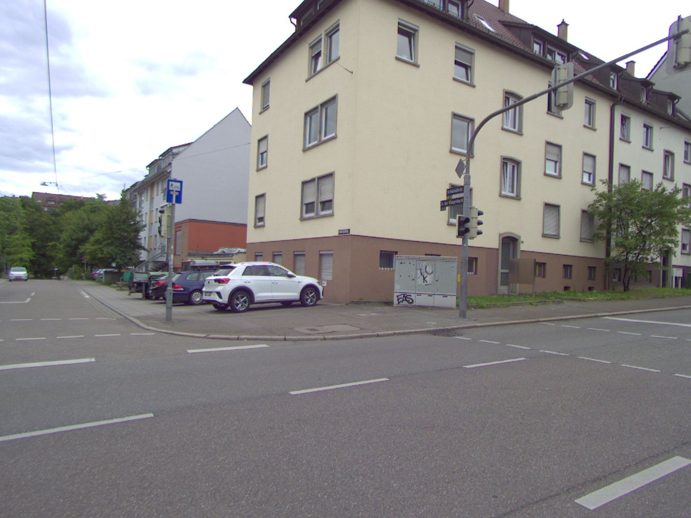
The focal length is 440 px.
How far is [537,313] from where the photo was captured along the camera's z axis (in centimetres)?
1370

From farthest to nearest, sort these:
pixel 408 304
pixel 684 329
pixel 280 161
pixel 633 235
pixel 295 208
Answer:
pixel 633 235
pixel 280 161
pixel 295 208
pixel 408 304
pixel 684 329

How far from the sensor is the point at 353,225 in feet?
52.8

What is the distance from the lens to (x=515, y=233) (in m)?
21.2

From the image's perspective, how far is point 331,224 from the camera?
16.8m

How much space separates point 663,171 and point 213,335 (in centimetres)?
3224

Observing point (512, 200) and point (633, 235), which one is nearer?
point (512, 200)

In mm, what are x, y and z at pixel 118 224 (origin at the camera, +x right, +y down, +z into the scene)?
(-22237, -3291, 42006)

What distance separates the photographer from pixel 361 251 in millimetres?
16297

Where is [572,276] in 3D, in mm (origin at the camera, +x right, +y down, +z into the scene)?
(11847, 892, 24127)

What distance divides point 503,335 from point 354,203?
7736mm

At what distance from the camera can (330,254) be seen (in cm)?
1686

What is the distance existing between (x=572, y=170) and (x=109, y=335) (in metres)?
23.3

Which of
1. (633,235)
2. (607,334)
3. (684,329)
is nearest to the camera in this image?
(607,334)

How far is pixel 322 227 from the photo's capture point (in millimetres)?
17291

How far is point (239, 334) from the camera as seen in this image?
911cm

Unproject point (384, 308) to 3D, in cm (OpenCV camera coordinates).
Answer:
(117, 145, 1356)

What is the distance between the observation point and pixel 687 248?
3202cm

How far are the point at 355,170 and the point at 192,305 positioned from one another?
770 cm

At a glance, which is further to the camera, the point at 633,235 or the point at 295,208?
the point at 633,235

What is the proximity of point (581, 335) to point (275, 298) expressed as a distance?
882 cm

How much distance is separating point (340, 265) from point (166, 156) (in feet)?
115

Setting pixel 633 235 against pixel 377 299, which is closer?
pixel 377 299
